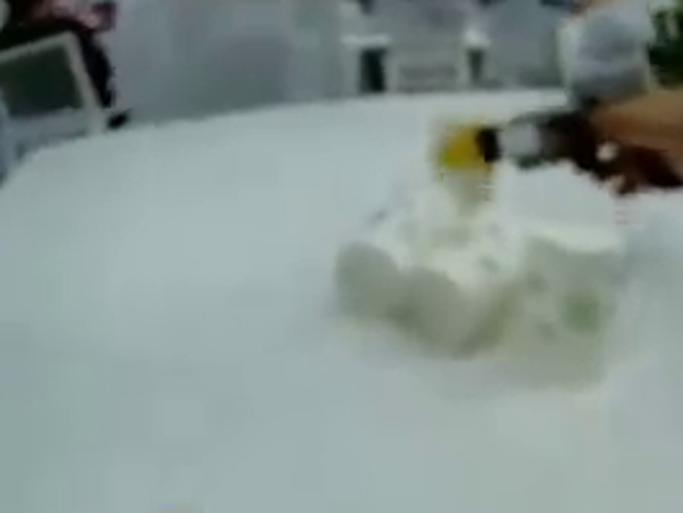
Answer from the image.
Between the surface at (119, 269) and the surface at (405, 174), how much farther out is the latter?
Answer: Roughly 19.3 cm
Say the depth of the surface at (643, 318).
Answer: Roughly 34.1 cm
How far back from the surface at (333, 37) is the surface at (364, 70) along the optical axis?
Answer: Roughly 175.7 cm
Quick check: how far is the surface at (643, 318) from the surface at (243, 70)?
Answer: Roughly 92.7 cm
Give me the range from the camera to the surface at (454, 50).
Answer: Roughly 290.2 cm
